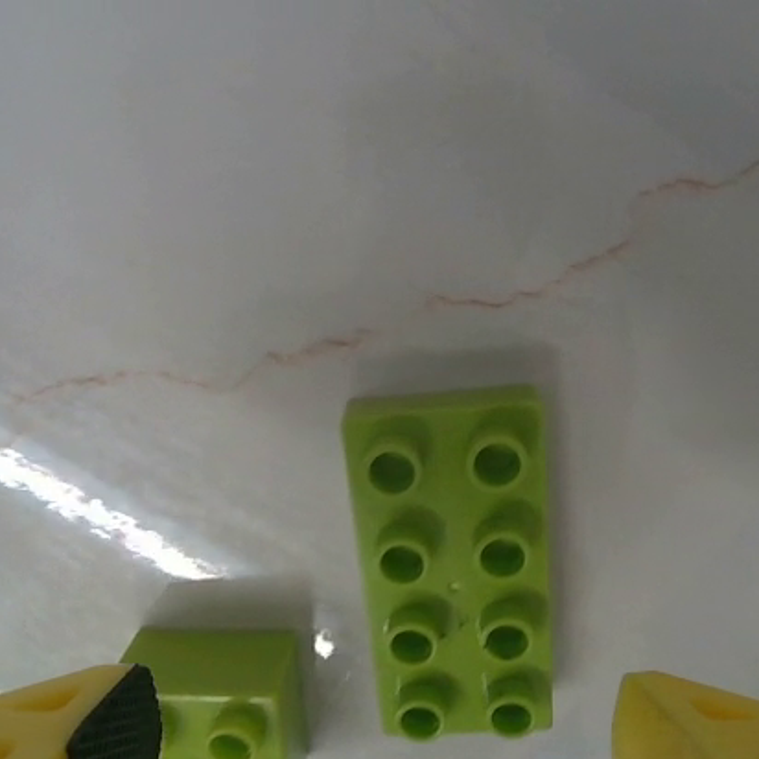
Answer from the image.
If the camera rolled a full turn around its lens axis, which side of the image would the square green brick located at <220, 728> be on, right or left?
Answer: left
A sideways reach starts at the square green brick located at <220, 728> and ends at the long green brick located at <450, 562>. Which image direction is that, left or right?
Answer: right
